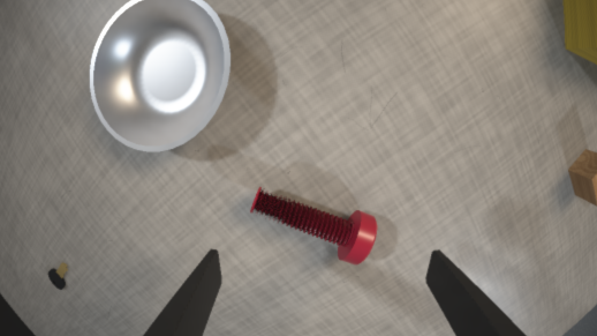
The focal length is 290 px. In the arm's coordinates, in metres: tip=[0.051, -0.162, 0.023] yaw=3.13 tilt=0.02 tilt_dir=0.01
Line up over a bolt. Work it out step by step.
Bolt: pixel (323, 224)
Where the gripper would land: (323, 226)
Offset right in the picture: about 0.000 m
Offset up in the picture: about 0.001 m
Picture right, in the arm's axes = (cos(yaw), sin(yaw)) = (cos(3.13), sin(3.13)) = (-1.000, 0.012)
Picture up, in the arm's axes = (-sin(yaw), cos(yaw)) = (-0.012, -1.000)
Move = offset right * picture right + offset up * picture up = 0.000 * (-1.000, 0.012) + 0.001 * (-0.012, -1.000) = (0.000, -0.001) m
Goal = tip + move = (0.051, -0.162) + (0.000, -0.001) = (0.051, -0.163) m
Length of the move = sqrt(0.000^2 + (-0.001)^2) = 0.001 m
Already lined up (within 0.02 m)? 0.001 < 0.02, so yes
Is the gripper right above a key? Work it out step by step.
Key: pixel (58, 276)
Where the gripper would land: (323, 226)
Offset right in the picture: about -0.242 m
Offset up in the picture: about -0.075 m
Picture right, in the arm's axes = (cos(yaw), sin(yaw)) = (cos(3.13), sin(3.13)) = (-1.000, 0.012)
Picture up, in the arm's axes = (-sin(yaw), cos(yaw)) = (-0.012, -1.000)
Move = offset right * picture right + offset up * picture up = -0.242 * (-1.000, 0.012) + (-0.075) * (-0.012, -1.000) = (0.243, 0.072) m
Goal = tip + move = (0.051, -0.162) + (0.243, 0.072) = (0.294, -0.090) m
Length of the move = sqrt(0.243^2 + 0.072^2) = 0.253 m
Lined up (within 0.02 m)? 0.253 >= 0.02, so no
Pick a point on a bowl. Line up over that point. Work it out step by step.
Bowl: pixel (159, 69)
Where the gripper would land: (323, 226)
Offset right in the picture: about -0.096 m
Offset up in the picture: about 0.087 m
Picture right, in the arm's axes = (cos(yaw), sin(yaw)) = (cos(3.13), sin(3.13)) = (-1.000, 0.012)
Picture up, in the arm's axes = (-sin(yaw), cos(yaw)) = (-0.012, -1.000)
Move = offset right * picture right + offset up * picture up = -0.096 * (-1.000, 0.012) + 0.087 * (-0.012, -1.000) = (0.095, -0.088) m
Goal = tip + move = (0.051, -0.162) + (0.095, -0.088) = (0.146, -0.250) m
Length of the move = sqrt(0.095^2 + (-0.088)^2) = 0.129 m
Already lined up (within 0.02 m)? 0.129 >= 0.02, so no
